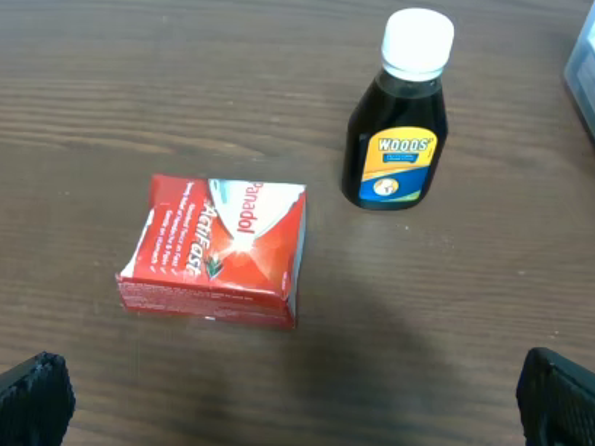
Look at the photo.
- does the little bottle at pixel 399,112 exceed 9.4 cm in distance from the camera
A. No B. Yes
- B
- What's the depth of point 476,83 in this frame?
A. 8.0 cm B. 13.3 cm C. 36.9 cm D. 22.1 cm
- C
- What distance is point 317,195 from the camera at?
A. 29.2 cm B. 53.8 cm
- A
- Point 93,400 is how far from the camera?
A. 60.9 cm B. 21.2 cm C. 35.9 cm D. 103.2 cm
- B
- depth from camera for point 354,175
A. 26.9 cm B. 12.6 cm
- A
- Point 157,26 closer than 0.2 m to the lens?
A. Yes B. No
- B
